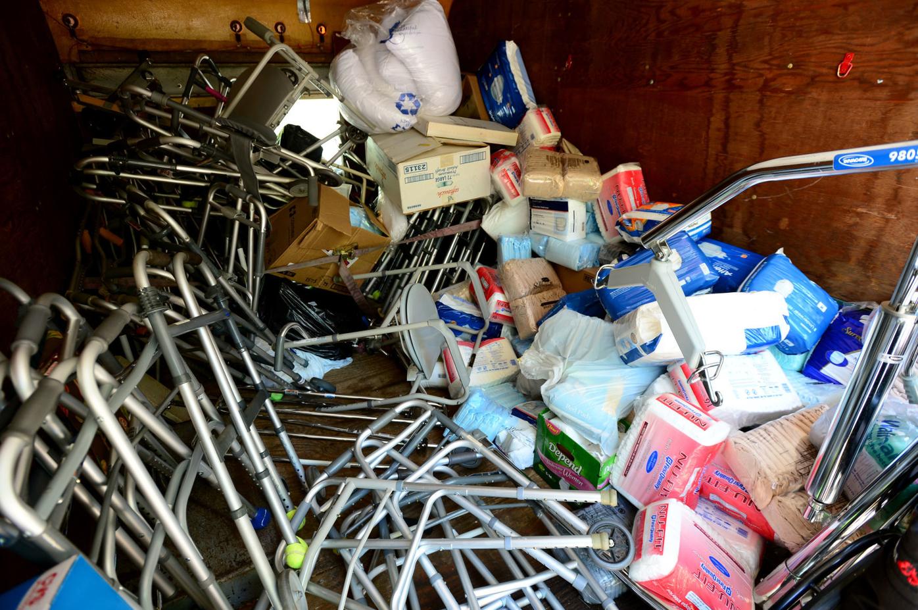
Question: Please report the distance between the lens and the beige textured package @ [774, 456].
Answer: Around 1.128 meters.

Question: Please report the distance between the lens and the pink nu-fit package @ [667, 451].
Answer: Around 1.202 meters.

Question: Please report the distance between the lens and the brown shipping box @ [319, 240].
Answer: Around 1.805 meters.

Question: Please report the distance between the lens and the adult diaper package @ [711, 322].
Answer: Around 1.314 meters.

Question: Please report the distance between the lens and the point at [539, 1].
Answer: Around 2.154 meters.

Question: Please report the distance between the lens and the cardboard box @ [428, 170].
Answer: Around 1.925 meters.

